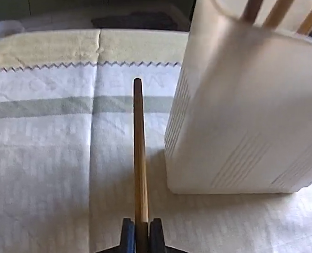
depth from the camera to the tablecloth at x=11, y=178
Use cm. I'd estimate 21.5 centimeters.
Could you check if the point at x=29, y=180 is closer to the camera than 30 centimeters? Yes
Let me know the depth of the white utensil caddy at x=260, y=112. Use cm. It's about 14.6 centimeters away.
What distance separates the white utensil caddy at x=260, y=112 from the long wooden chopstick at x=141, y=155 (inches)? About 2.6 inches apart.
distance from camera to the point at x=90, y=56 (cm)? 32.3 centimeters or so.
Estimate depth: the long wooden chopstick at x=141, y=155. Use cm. Approximately 14.7 centimeters.
